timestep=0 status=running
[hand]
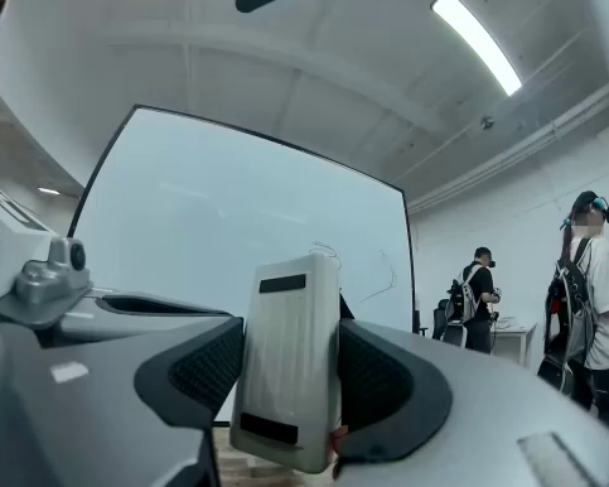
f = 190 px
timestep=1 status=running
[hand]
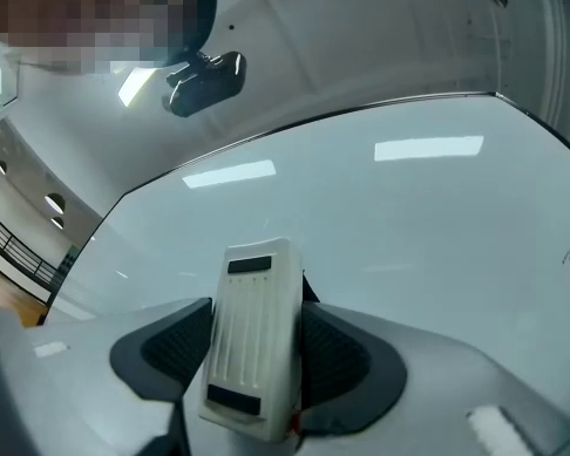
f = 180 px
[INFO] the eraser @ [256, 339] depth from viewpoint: 0.08 m
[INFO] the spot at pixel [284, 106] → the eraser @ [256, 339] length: 2.51 m
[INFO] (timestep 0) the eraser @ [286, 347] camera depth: 0.09 m
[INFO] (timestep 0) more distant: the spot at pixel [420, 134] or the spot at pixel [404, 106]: The spot at pixel [420, 134]
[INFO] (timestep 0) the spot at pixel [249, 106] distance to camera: 2.51 m
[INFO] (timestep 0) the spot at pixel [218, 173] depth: 0.53 m
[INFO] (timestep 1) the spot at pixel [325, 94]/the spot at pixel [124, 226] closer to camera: The spot at pixel [124, 226]
